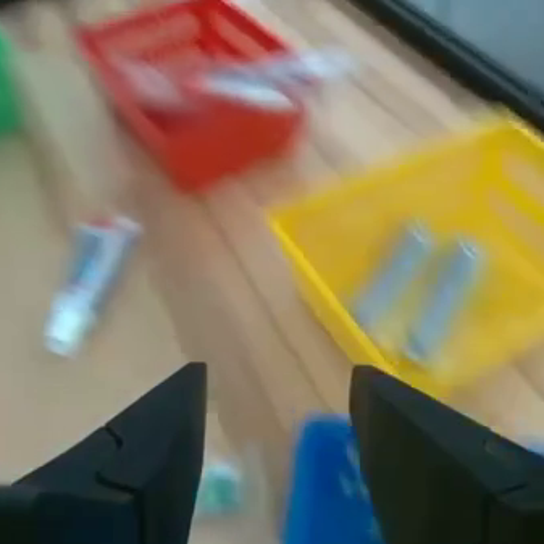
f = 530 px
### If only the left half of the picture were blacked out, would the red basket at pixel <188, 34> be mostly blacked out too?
yes

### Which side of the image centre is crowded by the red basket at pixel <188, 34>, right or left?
left

